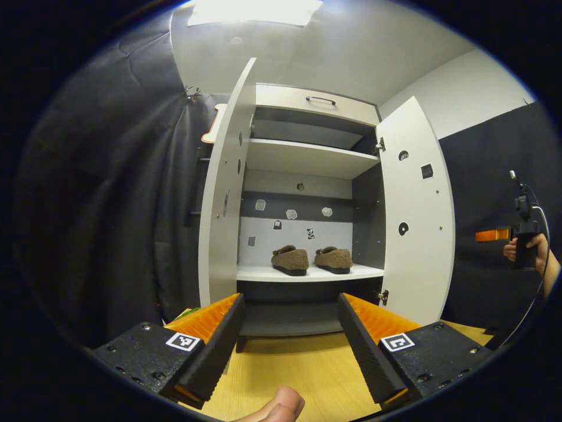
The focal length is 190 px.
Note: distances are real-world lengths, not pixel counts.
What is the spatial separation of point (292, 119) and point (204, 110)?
1.956ft

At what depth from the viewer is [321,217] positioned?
77.0 cm

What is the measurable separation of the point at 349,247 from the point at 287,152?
51.5 cm

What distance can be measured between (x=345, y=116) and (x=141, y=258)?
39.71 inches

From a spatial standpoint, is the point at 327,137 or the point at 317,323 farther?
the point at 327,137

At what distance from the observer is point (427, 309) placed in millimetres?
274

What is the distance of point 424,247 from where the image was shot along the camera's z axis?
1.134 feet

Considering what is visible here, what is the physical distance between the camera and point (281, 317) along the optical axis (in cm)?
51.6

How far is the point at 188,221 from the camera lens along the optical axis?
2.524 feet

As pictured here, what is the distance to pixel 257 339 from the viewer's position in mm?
515

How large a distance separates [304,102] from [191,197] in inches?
26.13

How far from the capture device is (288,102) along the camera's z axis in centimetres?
58.3

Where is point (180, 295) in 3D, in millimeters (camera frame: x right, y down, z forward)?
(-466, 433, 683)

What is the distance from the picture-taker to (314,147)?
575 mm

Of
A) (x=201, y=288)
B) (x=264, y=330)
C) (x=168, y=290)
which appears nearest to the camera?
(x=201, y=288)

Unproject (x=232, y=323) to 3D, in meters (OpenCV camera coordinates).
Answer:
(-0.035, 0.087, 0.104)

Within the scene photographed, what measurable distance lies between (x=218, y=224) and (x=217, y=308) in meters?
0.17

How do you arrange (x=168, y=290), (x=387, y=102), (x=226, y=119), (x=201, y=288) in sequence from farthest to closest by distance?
(x=387, y=102) → (x=168, y=290) → (x=226, y=119) → (x=201, y=288)

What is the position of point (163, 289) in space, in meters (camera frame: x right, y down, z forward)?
(-0.513, 0.376, 0.624)

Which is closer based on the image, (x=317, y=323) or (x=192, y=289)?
(x=317, y=323)

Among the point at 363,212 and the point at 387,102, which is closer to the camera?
the point at 363,212

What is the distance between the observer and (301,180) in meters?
0.78

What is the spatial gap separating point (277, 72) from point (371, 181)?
1770mm
